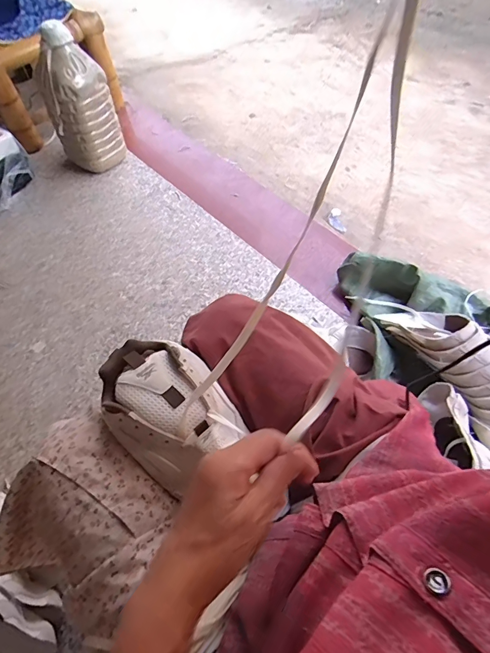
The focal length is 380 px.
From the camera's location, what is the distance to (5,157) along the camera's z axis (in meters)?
1.216

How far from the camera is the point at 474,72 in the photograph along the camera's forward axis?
7.138 feet

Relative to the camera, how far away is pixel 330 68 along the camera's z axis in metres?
2.050

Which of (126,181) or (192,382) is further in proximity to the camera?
(126,181)

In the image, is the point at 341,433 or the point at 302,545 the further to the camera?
the point at 341,433

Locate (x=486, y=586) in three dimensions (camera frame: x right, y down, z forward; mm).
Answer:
(121, 130, 191)

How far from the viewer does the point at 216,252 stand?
3.697 feet

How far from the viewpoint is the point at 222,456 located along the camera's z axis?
0.262m

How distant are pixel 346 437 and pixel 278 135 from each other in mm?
1485

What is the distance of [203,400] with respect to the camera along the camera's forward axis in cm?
38.6

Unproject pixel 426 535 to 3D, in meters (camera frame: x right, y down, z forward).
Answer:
(0.102, 0.117, 0.213)

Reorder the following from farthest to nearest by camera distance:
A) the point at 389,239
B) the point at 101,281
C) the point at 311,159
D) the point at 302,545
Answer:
the point at 311,159, the point at 389,239, the point at 101,281, the point at 302,545

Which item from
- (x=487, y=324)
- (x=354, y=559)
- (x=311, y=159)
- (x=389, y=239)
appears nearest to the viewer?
(x=354, y=559)

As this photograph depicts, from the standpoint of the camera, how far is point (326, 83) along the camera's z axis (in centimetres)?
193.9

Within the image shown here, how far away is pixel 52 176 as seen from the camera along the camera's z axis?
1.363 metres

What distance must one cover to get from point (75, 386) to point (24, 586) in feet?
1.334

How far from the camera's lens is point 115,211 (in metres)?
1.237

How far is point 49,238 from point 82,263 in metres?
0.166

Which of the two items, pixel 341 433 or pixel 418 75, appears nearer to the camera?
pixel 341 433

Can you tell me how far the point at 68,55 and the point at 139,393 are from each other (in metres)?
1.189

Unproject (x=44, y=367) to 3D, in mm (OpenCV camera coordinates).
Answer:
(-492, 101, 934)

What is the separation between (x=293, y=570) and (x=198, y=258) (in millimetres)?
926

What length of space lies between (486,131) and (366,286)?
53.67 inches
